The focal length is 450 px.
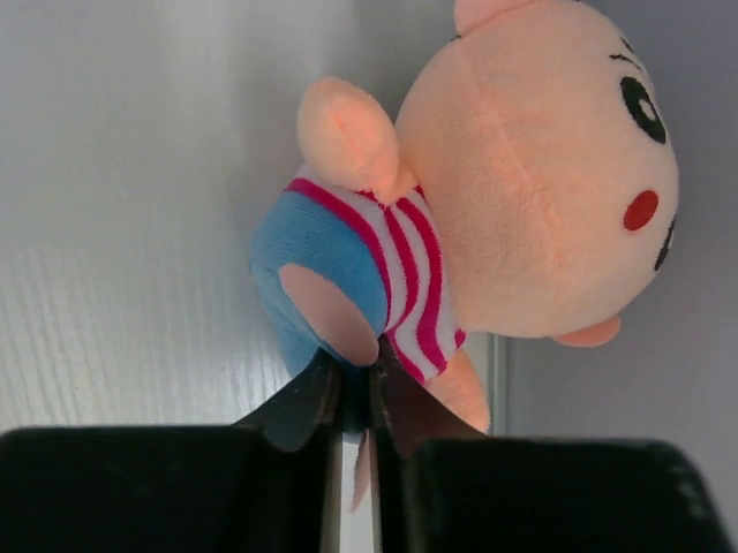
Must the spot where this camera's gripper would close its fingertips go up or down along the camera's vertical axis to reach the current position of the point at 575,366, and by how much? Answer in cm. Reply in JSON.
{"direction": "down", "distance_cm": 2.7}

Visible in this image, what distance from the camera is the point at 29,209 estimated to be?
0.151 metres

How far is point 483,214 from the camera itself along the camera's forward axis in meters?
0.140

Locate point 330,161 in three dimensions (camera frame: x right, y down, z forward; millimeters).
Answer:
(-10, -32, 121)

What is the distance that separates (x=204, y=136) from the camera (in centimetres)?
16.9

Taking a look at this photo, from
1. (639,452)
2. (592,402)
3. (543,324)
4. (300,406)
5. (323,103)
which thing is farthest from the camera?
(592,402)

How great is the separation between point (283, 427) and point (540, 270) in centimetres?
9.7

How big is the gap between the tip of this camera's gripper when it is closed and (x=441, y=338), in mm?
28

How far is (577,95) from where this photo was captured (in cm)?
13.6

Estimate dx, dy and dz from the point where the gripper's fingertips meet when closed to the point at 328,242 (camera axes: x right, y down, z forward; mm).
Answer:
(-7, -30, -29)

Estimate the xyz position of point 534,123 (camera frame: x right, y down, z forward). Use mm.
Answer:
(50, -47, 136)

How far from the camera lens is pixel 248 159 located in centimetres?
17.6

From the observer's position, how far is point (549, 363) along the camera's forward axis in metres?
0.261

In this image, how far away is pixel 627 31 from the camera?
0.199m

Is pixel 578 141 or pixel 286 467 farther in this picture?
pixel 578 141

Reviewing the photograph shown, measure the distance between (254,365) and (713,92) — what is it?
210 mm

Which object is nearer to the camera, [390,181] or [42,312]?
[390,181]

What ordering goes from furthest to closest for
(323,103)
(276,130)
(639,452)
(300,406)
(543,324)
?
(276,130) → (543,324) → (323,103) → (300,406) → (639,452)

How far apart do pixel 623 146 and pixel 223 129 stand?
0.138 meters

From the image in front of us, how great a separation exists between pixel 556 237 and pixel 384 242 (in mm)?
53

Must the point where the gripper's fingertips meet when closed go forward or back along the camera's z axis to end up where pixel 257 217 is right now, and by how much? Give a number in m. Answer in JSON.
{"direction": "forward", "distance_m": 0.032}

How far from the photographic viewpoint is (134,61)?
15.6 centimetres

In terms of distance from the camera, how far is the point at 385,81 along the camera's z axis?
0.192 metres

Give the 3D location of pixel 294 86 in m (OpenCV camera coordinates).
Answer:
(-0.029, -0.077, 0.179)

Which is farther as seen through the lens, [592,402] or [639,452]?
[592,402]

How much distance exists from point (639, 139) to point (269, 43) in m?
0.135

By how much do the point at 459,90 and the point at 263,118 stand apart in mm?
77
